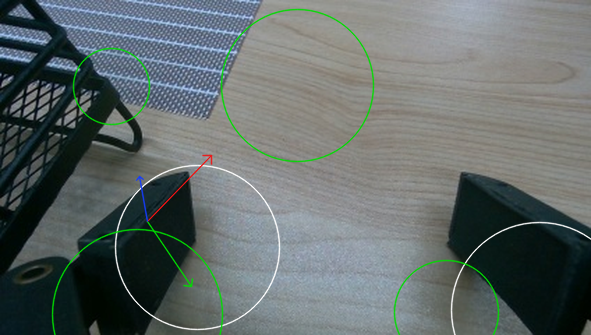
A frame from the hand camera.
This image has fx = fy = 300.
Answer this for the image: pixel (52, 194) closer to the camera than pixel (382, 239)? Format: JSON {"answer": true}
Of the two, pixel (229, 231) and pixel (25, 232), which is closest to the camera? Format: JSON {"answer": "pixel (25, 232)"}
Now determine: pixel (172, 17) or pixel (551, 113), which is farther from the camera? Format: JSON {"answer": "pixel (172, 17)"}
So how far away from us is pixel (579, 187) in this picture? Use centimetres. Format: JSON {"answer_cm": 10.8}
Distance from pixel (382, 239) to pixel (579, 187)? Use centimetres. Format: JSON {"answer_cm": 7.6}
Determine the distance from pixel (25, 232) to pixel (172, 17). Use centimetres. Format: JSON {"answer_cm": 12.3}
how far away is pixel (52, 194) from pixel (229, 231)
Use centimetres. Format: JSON {"answer_cm": 4.9}
